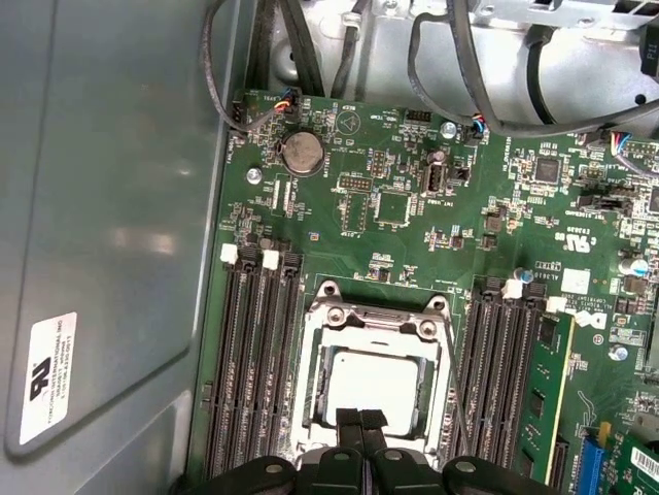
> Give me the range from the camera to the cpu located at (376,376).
0.201 m
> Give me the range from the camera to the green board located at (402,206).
0.206 m
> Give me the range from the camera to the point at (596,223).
0.202 m
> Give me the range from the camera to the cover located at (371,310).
0.202 m
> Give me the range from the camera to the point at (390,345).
0.201 m
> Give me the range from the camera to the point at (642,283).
0.198 m
